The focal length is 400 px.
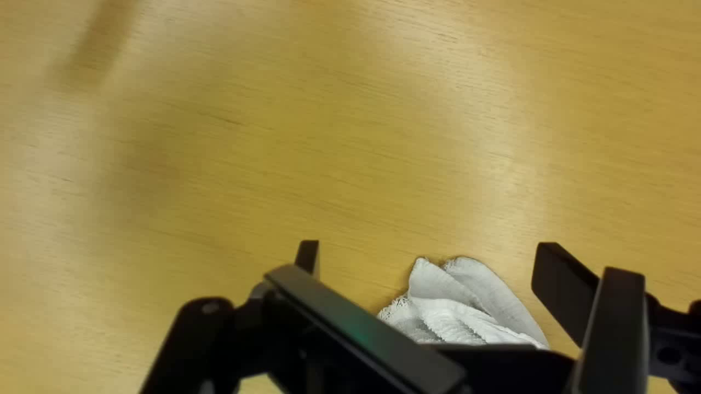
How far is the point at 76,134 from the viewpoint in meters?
0.383

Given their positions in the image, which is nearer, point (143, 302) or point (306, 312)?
point (306, 312)

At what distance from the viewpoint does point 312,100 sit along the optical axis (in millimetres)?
374

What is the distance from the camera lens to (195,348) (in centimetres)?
8.7

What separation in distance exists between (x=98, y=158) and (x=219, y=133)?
0.120 metres

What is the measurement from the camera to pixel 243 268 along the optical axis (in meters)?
0.388

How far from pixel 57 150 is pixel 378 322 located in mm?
418

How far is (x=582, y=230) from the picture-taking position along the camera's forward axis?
0.376 meters

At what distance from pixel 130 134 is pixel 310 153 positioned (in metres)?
0.172

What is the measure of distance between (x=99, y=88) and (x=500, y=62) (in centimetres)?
37.4

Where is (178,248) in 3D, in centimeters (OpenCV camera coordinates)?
(-16.8, 4.8, 38.9)

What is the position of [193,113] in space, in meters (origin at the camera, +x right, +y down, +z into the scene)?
(-0.150, -0.081, 0.379)

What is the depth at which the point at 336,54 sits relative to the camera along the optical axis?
1.216 ft

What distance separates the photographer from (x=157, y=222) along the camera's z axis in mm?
388

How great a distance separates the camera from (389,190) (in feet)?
1.243

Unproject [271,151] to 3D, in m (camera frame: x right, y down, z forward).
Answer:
(-0.076, -0.045, 0.379)

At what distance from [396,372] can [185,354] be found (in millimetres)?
44

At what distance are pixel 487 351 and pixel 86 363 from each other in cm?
44.3

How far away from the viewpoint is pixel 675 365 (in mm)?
114

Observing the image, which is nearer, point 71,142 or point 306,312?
point 306,312
